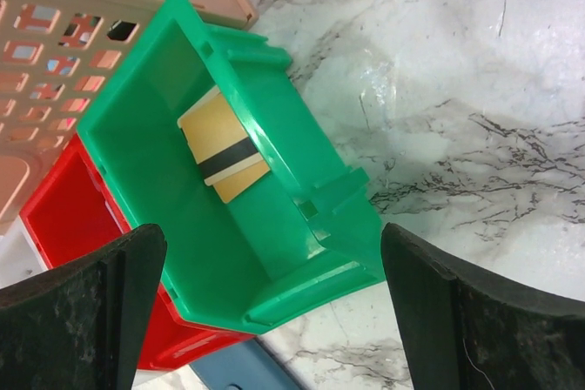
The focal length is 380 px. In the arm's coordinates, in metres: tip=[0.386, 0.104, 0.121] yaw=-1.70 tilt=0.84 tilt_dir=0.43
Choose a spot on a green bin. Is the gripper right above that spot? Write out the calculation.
Green bin: at (297, 146)
Where the gripper would land: (297, 217)
Error right in the image: about -0.012 m
Error up in the image: about 0.030 m
Image right, in the arm's axes = (cos(yaw), sin(yaw)) = (cos(-1.70), sin(-1.70)) = (-0.129, -0.992)
Image up, in the arm's axes = (-sin(yaw), cos(yaw)) = (0.992, -0.129)
Move = error right * image right + error up * image up = -0.012 * (-0.129, -0.992) + 0.030 * (0.992, -0.129) = (0.031, 0.008) m
New position = tip + move = (0.386, 0.104) + (0.031, 0.008) = (0.417, 0.112) m
Length of the move = sqrt(0.031^2 + 0.008^2) = 0.032 m
Lined up (within 0.02 m)? 0.032 >= 0.02, so no
